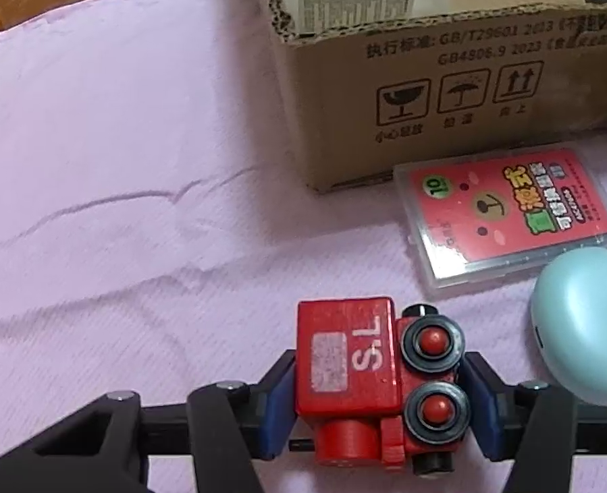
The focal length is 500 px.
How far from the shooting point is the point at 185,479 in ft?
0.490

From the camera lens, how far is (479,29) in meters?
0.149

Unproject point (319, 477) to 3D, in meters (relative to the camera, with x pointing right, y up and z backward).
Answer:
(0.003, -0.072, -0.147)

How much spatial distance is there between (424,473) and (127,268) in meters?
0.137

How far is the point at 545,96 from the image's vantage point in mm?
184

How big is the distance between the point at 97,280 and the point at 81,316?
1.7 cm

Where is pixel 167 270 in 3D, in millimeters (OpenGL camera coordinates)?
(-54, -10, -195)

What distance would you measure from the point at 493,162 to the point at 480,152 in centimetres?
1.3

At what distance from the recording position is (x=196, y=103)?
24.8 cm

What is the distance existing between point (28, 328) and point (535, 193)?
216 mm

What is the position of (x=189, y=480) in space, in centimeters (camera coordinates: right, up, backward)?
(-3.9, -7.5, -14.9)

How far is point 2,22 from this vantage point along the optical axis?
35.6 cm

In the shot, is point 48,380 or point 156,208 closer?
point 48,380

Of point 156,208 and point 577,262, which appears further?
point 156,208

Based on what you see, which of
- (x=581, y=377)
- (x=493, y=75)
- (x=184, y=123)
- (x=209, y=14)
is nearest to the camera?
(x=581, y=377)

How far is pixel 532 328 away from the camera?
165 millimetres

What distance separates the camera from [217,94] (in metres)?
0.250

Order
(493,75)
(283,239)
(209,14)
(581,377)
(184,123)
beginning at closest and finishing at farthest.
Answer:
(581,377)
(493,75)
(283,239)
(184,123)
(209,14)

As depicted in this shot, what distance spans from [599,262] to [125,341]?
0.175 m

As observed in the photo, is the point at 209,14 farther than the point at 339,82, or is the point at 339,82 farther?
the point at 209,14

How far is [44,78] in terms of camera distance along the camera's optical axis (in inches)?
11.27

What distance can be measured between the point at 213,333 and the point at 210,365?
0.012 m

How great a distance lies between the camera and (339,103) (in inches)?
6.56
